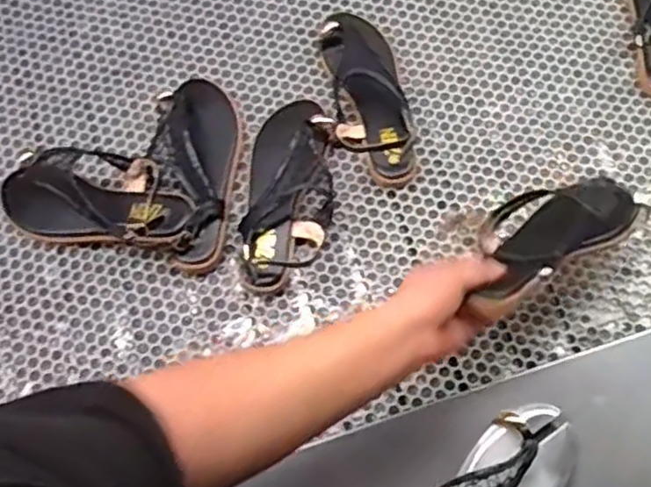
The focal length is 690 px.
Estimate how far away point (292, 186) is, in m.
0.754
